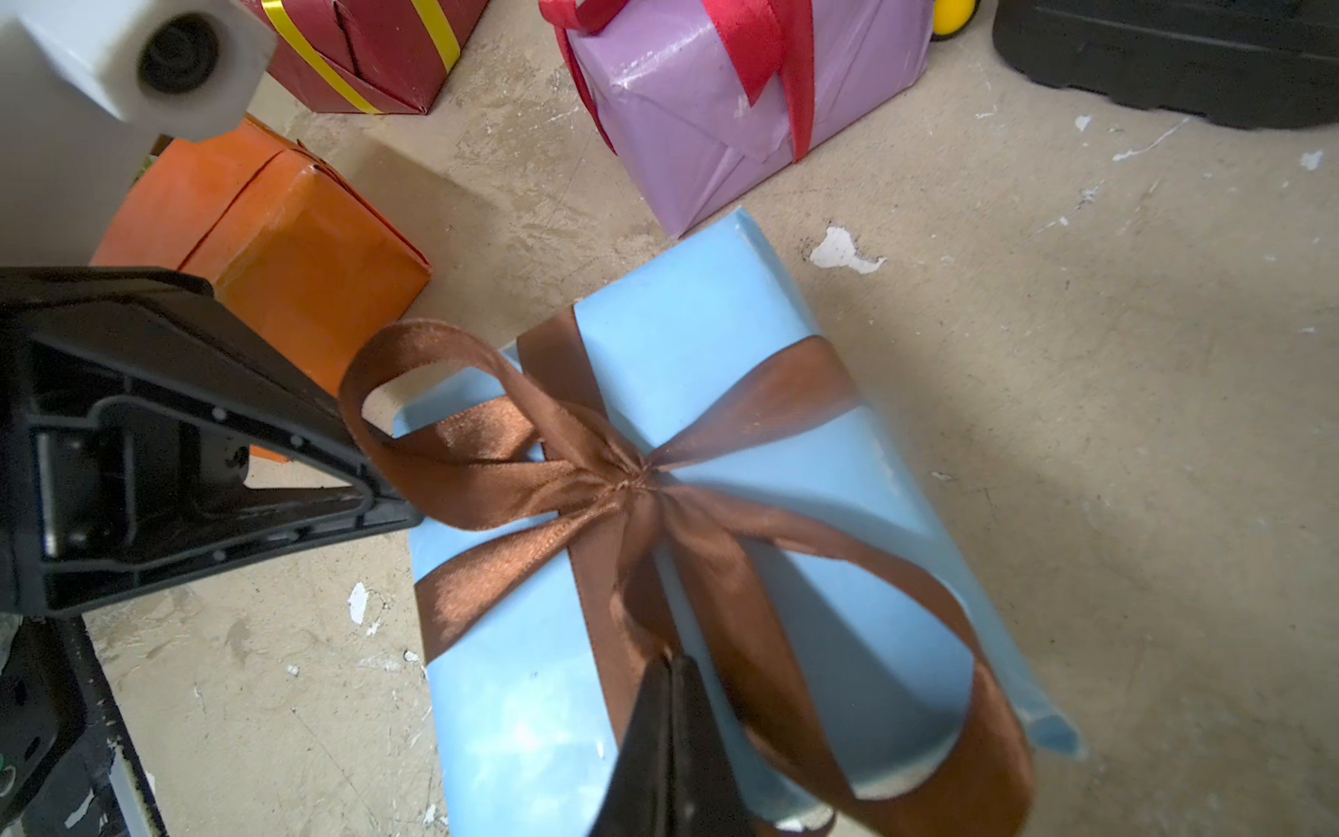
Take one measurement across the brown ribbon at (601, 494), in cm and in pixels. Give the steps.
True span: about 15.6 cm
Endpoints: (339, 399), (972, 630)
Apparent span = sqrt((972 - 339)^2 + (630 - 399)^2) = 674 px
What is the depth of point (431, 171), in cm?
31.5
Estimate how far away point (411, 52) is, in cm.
31.1
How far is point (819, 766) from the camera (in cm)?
8.6
